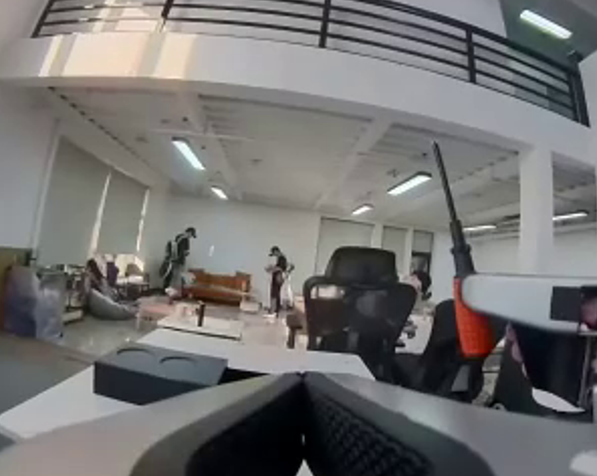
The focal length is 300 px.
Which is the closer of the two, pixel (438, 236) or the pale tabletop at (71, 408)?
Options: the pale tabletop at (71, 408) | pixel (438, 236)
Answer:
the pale tabletop at (71, 408)
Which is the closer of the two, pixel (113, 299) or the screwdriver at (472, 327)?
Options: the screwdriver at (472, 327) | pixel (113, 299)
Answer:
the screwdriver at (472, 327)
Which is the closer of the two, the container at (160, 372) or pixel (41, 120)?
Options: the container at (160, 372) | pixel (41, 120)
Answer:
the container at (160, 372)
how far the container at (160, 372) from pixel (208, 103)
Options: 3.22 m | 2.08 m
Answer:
3.22 m
